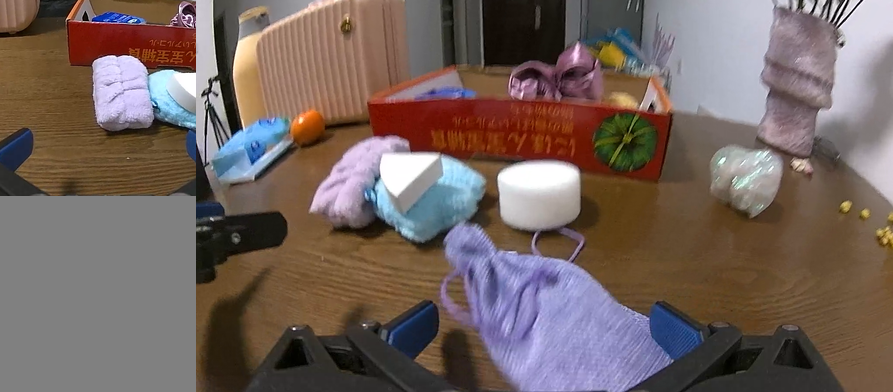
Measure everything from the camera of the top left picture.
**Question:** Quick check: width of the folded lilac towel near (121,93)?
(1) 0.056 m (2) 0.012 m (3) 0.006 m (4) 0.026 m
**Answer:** (1) 0.056 m

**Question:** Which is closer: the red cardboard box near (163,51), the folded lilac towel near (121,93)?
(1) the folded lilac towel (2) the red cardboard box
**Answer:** (1) the folded lilac towel

